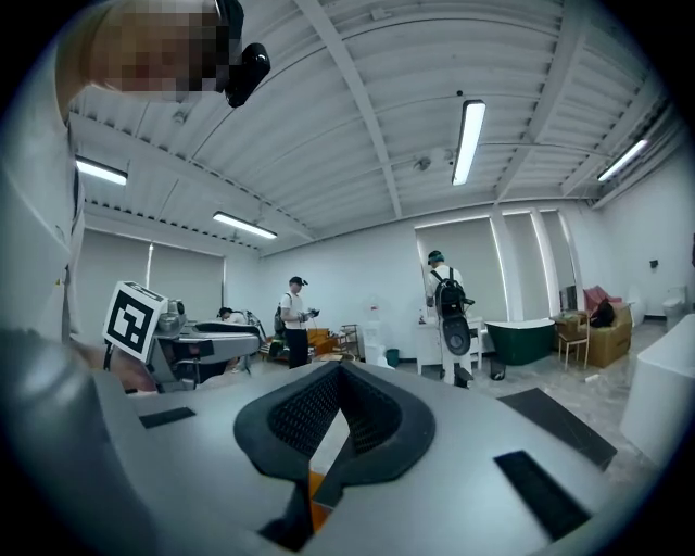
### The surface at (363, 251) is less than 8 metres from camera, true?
yes

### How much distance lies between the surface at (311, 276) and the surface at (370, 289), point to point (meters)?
1.33

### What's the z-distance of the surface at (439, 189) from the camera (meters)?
2.21

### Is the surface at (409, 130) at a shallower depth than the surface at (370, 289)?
yes

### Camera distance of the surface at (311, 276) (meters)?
3.51

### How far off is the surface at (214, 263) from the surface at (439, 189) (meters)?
4.64

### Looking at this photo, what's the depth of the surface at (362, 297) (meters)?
3.06

